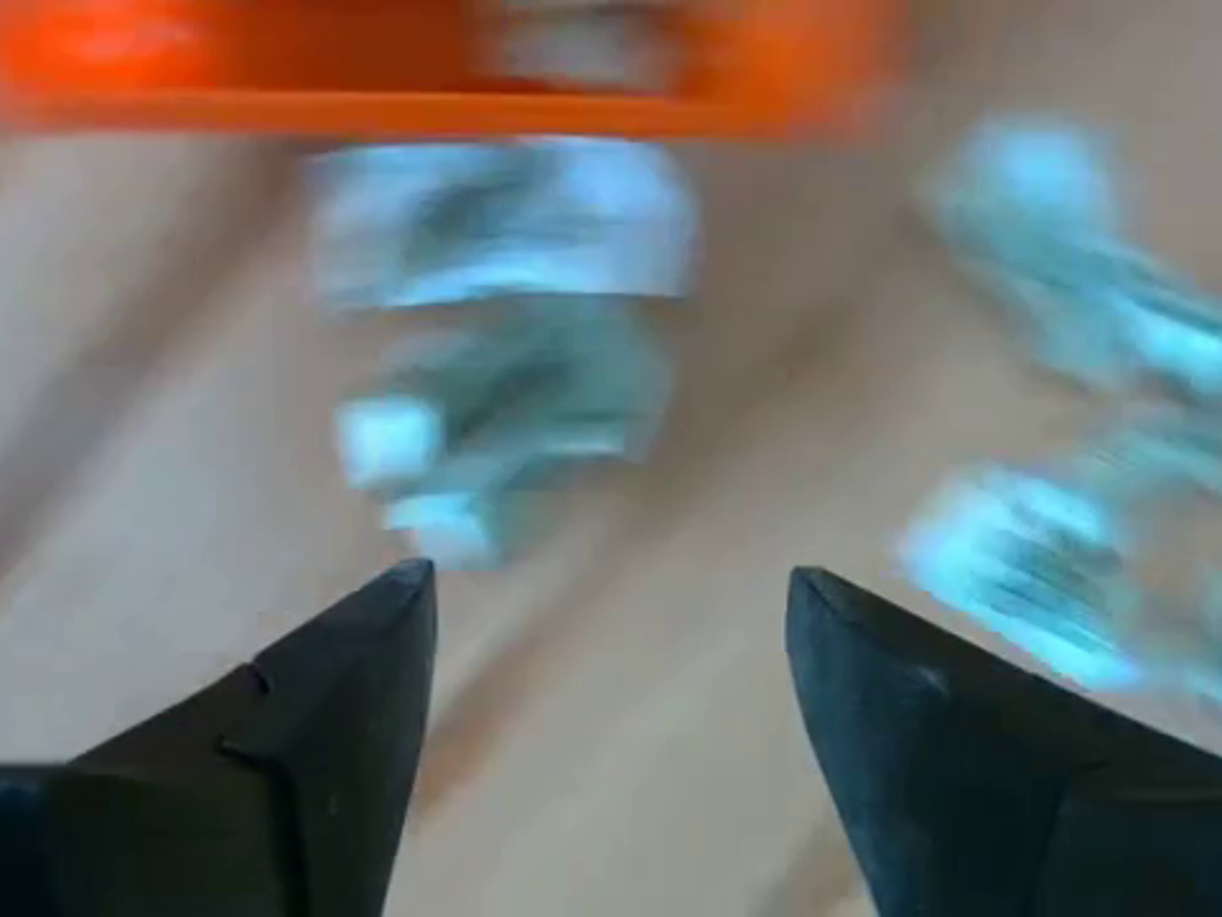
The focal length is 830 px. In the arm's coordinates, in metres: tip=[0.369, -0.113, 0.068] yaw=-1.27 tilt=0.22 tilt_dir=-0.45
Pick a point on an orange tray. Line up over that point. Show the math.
Orange tray: pixel (342, 67)
Spot straight below the gripper: (552, 504)
Offset right in the image: about -0.038 m
Offset up in the image: about 0.080 m
Image right, in the arm's axes = (cos(yaw), sin(yaw)) = (cos(-1.27), sin(-1.27)) = (0.296, -0.955)
Image up, in the arm's axes = (-sin(yaw), cos(yaw)) = (0.955, 0.296)
Move = offset right * image right + offset up * image up = -0.038 * (0.296, -0.955) + 0.080 * (0.955, 0.296) = (0.065, 0.060) m
Target = tip + move = (0.369, -0.113) + (0.065, 0.060) = (0.434, -0.053) m
Distance to move = sqrt(0.065^2 + 0.060^2) = 0.088 m
Lined up to begin with (within 0.02 m)? 0.088 >= 0.02, so no
